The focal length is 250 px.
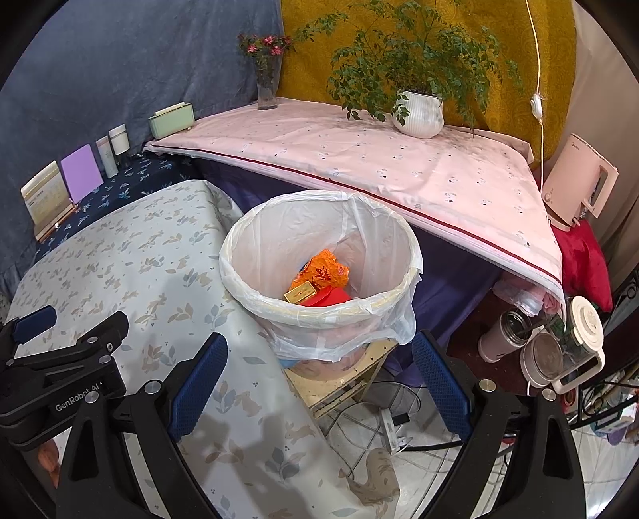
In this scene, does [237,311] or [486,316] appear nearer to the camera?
[237,311]

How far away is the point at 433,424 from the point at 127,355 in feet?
3.153

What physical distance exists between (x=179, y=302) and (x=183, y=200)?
0.269 meters

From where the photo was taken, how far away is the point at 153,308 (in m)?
0.242

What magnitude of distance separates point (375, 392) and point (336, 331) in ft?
2.459

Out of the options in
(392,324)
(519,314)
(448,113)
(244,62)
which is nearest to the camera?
(392,324)

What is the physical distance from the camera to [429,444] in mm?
668

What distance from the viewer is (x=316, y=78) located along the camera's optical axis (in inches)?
35.85

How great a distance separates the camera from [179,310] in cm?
24.1

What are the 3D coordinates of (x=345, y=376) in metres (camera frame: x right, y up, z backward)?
(0.045, -0.202, -0.431)

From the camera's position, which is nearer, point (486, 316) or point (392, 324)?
point (392, 324)

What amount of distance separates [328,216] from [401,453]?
830mm

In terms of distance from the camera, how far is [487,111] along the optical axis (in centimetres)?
56.5

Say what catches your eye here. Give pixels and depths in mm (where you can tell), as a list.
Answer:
- green box [172,119]: 719 mm
- white plastic bag [383,240]: 375 mm
- pink kettle [575,184]
- gold box [300,294]: 450 mm
- crumpled orange wrapper [324,272]: 449 mm
- flower vase [266,86]: 917 mm

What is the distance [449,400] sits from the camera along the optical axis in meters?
0.069

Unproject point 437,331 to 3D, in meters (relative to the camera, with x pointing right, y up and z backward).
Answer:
(0.333, -0.181, -0.637)

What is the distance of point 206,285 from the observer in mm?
262

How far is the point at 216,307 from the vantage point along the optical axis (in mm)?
242
